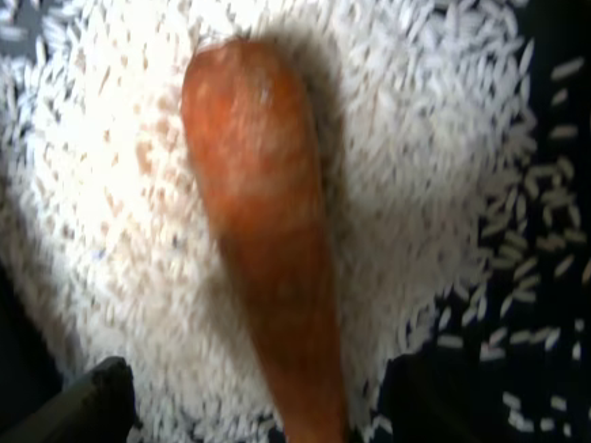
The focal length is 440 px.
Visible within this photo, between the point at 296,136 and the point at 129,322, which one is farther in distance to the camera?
the point at 129,322

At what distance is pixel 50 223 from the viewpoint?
11.3 cm

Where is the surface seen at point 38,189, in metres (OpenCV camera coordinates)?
(-0.067, -0.008, 0.110)

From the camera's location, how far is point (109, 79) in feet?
0.333

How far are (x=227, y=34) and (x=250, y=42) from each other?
22 millimetres

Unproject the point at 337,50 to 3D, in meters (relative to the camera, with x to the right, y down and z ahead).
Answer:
(0.009, -0.039, 0.102)

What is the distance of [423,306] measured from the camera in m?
0.126

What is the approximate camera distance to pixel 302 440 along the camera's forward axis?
118mm

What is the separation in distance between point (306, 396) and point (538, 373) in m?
0.073

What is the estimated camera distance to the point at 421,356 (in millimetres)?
132

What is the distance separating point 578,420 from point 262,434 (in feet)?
0.319

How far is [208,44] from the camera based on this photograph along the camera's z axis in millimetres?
100

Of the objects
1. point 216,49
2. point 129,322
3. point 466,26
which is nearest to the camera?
point 216,49

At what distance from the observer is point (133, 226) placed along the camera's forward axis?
0.373ft

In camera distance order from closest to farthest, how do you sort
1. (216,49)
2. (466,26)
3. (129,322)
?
1. (216,49)
2. (466,26)
3. (129,322)

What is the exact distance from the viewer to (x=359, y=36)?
3.98 inches

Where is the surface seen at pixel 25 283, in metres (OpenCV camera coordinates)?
(-0.077, 0.018, 0.119)

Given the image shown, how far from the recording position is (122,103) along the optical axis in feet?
0.339

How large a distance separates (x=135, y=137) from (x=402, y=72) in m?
0.066

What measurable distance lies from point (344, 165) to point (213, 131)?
4.0 centimetres

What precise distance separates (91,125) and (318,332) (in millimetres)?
74

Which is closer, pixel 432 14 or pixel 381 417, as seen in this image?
pixel 432 14

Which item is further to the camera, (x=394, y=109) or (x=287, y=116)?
(x=394, y=109)
